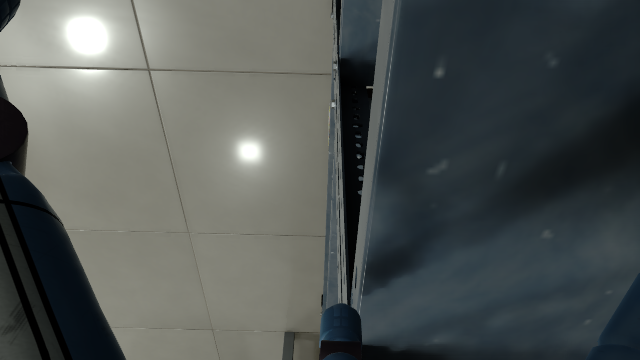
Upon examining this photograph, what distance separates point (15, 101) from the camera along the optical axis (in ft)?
3.837

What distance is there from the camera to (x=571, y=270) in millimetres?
198

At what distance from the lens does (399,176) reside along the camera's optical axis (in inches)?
6.49

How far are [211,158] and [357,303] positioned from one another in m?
1.123

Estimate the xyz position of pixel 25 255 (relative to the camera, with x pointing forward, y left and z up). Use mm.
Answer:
(55, 38, -10)

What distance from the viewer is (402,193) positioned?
0.558ft

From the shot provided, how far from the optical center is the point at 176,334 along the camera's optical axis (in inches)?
74.13

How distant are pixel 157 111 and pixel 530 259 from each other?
3.782 ft

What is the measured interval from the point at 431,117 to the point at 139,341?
211.0cm

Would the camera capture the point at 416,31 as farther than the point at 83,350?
Yes

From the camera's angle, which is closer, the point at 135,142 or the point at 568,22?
the point at 568,22

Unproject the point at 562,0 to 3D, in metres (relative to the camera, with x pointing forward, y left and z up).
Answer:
(0.124, -0.071, 0.052)

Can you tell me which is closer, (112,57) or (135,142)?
(112,57)

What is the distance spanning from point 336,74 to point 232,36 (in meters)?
0.559

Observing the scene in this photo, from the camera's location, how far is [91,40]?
3.474ft

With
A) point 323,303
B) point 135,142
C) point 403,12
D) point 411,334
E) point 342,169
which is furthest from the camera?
point 323,303

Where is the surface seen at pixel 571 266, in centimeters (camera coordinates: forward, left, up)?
(19.6, -11.6, -4.0)

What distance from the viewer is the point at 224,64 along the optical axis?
1093 mm

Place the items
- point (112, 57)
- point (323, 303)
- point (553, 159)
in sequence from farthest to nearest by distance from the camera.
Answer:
point (323, 303)
point (112, 57)
point (553, 159)

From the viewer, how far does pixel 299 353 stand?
1965 mm

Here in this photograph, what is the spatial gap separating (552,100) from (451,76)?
0.120ft

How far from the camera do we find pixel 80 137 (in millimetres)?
1240

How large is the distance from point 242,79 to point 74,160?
60.7cm
